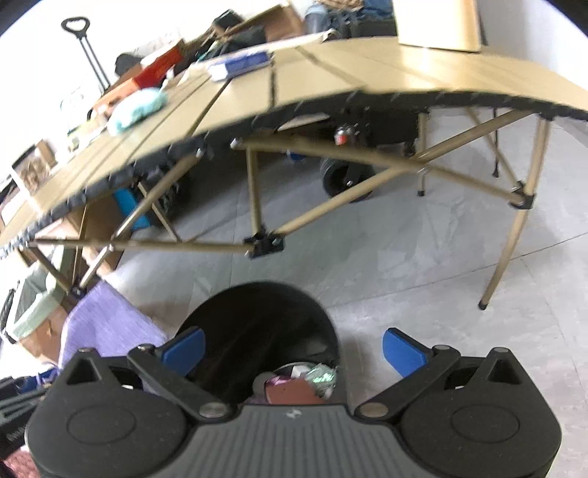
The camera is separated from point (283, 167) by 1082 millimeters.
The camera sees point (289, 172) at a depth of 1045 millimeters.
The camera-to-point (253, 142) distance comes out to 233 millimeters.
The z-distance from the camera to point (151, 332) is 227 millimeters.
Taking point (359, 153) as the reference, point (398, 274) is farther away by 387 millimeters.
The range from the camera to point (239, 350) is 436 millimeters.
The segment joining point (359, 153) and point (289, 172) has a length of 842 millimeters.
